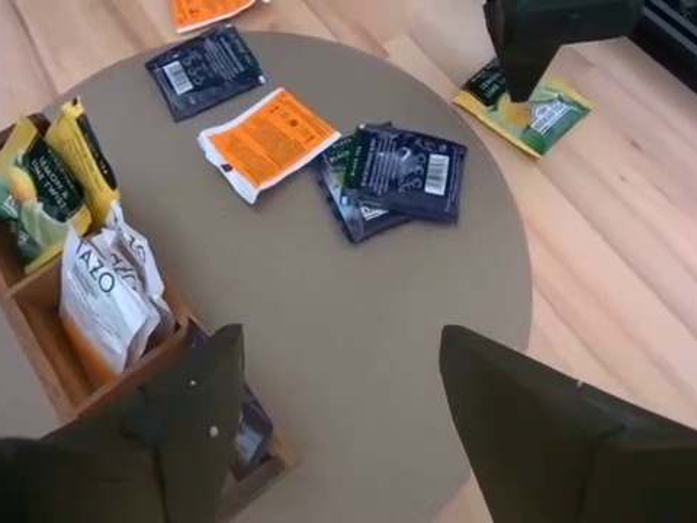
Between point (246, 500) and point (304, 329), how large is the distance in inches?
4.28

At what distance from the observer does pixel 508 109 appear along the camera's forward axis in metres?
0.34

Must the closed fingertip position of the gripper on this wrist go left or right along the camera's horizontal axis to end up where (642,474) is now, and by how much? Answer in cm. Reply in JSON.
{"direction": "right", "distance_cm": 3.3}

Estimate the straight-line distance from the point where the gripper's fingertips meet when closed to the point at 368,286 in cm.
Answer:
17.9

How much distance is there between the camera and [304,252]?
0.970 feet

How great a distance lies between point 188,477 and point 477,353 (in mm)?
55

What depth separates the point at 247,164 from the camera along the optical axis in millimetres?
311

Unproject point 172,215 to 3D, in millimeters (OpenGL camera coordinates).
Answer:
(-118, 31, -303)

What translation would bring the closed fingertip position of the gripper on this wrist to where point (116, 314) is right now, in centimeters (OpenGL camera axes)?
(-11.0, -0.6, -10.3)

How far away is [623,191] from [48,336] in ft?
1.17

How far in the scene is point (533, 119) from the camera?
0.33 meters

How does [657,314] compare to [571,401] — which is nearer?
[571,401]

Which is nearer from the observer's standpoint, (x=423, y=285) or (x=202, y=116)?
(x=423, y=285)

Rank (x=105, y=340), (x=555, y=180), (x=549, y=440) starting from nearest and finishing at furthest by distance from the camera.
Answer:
1. (x=549, y=440)
2. (x=105, y=340)
3. (x=555, y=180)

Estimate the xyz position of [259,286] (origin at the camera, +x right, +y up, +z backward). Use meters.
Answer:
(-0.056, -0.016, -0.286)

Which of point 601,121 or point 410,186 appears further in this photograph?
point 601,121

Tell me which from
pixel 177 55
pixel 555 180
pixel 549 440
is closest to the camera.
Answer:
pixel 549 440

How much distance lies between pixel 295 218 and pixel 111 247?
0.12 meters

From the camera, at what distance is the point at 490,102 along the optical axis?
34.1 cm

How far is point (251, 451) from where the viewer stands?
0.19 metres

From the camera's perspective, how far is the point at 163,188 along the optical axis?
1.020ft

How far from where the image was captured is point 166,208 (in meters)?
0.30

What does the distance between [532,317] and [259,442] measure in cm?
17.7

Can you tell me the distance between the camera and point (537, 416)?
0.241ft

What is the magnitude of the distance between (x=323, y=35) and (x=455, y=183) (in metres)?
0.17

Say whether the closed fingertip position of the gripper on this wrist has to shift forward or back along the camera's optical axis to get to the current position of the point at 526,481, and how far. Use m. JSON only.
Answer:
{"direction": "back", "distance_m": 0.033}

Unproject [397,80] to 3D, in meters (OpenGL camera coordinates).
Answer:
(0.035, 0.133, -0.351)
